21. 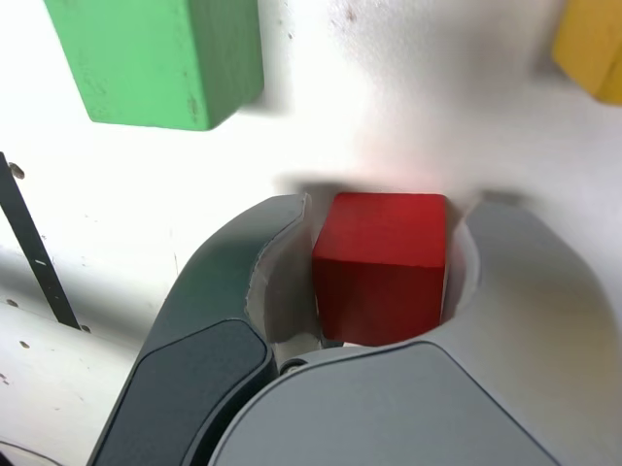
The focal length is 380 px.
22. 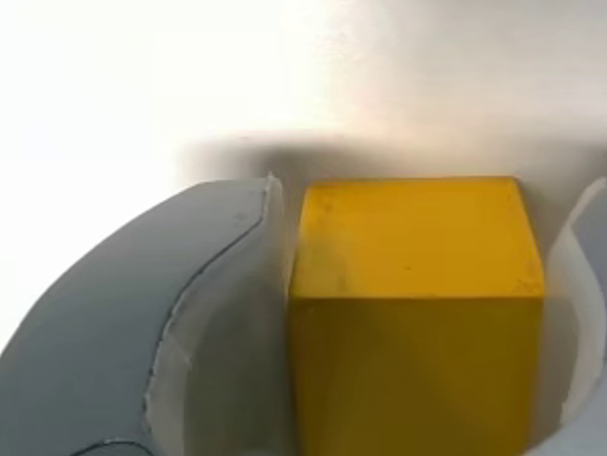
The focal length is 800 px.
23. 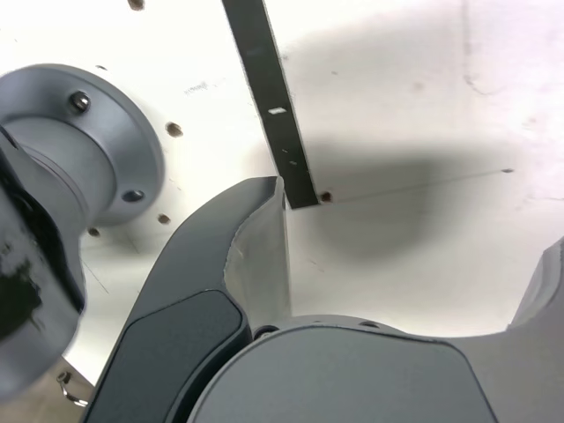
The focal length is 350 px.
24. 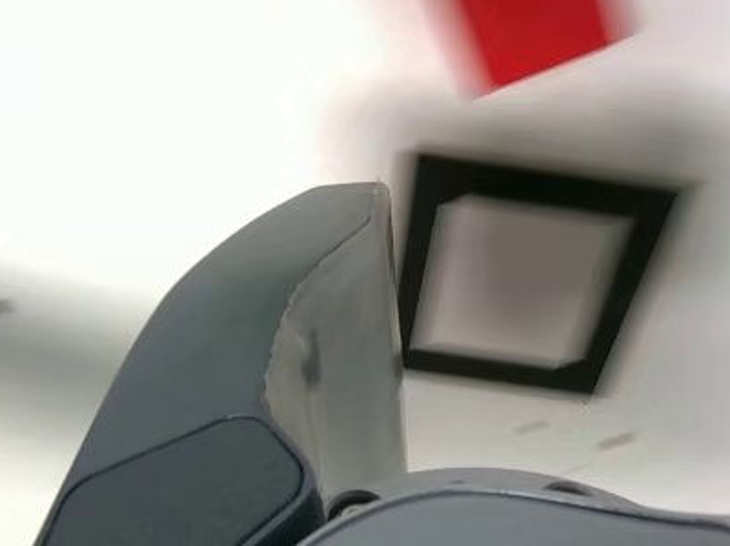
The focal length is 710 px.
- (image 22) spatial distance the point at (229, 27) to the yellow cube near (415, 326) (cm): 6.3
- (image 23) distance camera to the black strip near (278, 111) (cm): 19.4
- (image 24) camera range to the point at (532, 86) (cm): 22.3
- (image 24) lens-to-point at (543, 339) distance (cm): 28.5
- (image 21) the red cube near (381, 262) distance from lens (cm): 11.0
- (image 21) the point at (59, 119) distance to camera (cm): 16.5
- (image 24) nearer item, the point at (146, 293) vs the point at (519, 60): point at (519, 60)
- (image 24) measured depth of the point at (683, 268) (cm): 25.8
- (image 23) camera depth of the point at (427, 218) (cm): 23.1
